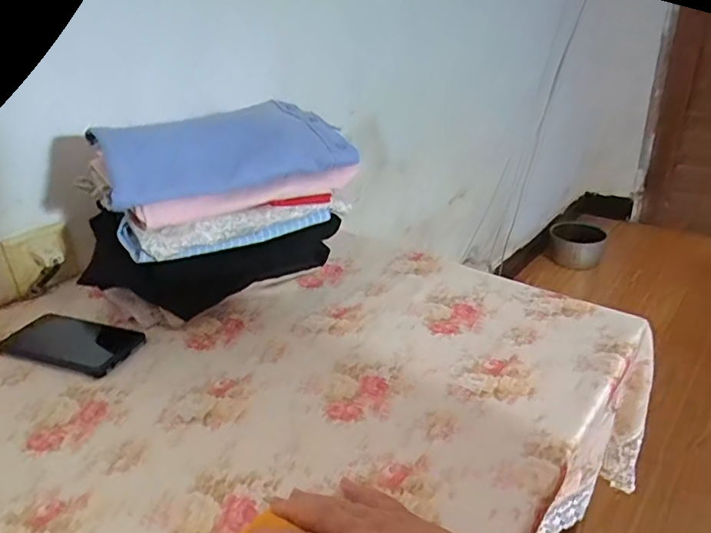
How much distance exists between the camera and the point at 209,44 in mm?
1301

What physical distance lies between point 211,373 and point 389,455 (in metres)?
0.226

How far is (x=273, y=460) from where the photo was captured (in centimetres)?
47.6

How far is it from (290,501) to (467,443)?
0.167m

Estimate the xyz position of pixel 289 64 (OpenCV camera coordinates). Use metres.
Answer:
(-0.149, -0.454, 1.220)

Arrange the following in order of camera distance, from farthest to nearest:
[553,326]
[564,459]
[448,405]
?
1. [553,326]
2. [448,405]
3. [564,459]

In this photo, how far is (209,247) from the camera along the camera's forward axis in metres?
0.636

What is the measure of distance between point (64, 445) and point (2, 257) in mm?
361

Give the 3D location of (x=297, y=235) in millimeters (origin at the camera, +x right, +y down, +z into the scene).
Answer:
(-77, -41, 721)

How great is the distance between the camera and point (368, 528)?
14.67 inches

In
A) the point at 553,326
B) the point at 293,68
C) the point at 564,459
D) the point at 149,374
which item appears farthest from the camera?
the point at 293,68

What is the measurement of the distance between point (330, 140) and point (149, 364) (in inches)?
13.83

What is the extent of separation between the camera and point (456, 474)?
0.460 m

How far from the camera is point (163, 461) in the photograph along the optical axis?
48.2 cm

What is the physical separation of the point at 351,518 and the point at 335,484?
0.219 feet

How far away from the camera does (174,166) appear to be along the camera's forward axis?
2.177 feet

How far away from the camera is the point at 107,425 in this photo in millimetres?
523

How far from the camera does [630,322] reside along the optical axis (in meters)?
0.664

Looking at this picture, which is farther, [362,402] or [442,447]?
[362,402]

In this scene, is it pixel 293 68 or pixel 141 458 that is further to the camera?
pixel 293 68

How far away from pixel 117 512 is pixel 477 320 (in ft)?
1.455

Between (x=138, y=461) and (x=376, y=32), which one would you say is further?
(x=376, y=32)

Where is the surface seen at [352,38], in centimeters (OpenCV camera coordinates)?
(-0.5, -42.1, 100.5)
